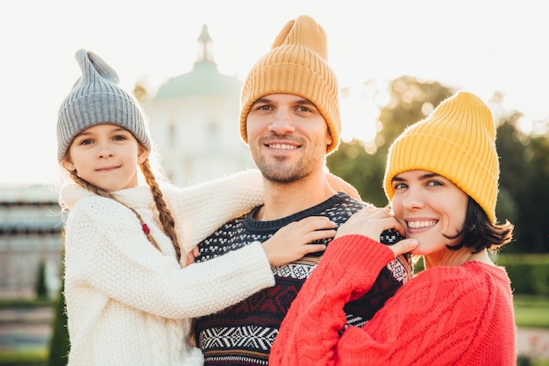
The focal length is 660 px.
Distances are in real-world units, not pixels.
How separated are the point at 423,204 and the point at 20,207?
45.1 m

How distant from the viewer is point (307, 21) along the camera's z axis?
3.42 metres

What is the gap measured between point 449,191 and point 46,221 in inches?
1732

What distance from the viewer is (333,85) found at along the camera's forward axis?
3.38 metres

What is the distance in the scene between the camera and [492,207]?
267cm

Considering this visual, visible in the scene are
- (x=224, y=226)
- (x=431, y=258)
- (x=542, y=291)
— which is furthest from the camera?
(x=542, y=291)

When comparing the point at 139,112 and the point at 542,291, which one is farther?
the point at 542,291

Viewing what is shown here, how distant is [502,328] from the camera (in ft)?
8.02

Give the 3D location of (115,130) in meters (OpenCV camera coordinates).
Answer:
(-0.76, -0.25, 3.15)

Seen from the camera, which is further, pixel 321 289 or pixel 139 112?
pixel 139 112

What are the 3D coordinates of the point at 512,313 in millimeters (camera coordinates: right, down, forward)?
(915, 502, 2545)

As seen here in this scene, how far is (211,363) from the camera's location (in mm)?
2922

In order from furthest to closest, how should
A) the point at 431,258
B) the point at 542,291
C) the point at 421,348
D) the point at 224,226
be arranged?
the point at 542,291, the point at 224,226, the point at 431,258, the point at 421,348

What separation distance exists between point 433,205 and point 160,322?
4.27 ft

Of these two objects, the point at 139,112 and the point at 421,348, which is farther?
the point at 139,112

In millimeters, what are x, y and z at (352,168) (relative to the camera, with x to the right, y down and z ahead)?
(3483, -662, 29391)

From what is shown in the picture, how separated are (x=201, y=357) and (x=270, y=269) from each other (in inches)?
21.6

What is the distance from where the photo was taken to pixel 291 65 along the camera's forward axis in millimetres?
3234

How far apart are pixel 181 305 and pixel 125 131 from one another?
917 millimetres

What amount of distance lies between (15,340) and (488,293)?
1864 cm

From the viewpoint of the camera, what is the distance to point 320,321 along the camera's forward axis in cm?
243

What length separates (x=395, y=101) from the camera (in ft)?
108

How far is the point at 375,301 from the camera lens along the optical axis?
2.73 meters
